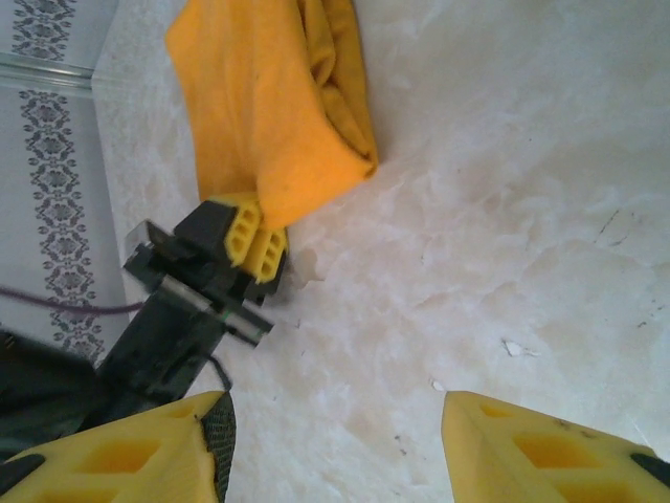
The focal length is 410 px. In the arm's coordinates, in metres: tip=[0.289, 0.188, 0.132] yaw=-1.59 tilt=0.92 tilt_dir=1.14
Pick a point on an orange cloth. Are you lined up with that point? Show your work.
Orange cloth: at (270, 72)
Spot straight below the gripper: (559, 315)
Error right in the image ≈ -0.133 m
Error up in the image ≈ 0.116 m
Image right, in the arm's axes = (cos(yaw), sin(yaw)) = (cos(-1.59), sin(-1.59)) = (-0.019, -1.000)
Image up, in the arm's axes = (-sin(yaw), cos(yaw)) = (1.000, -0.019)
Move = error right × image right + error up × image up = -0.133 × (-0.019, -1.000) + 0.116 × (1.000, -0.019) = (0.119, 0.131) m
Target = tip + move = (0.289, 0.188) + (0.119, 0.131) = (0.408, 0.319) m
Length of the move = √(0.119² + 0.131²) = 0.177 m
Lined up (within 0.02 m)? 0.177 ≥ 0.02, so no
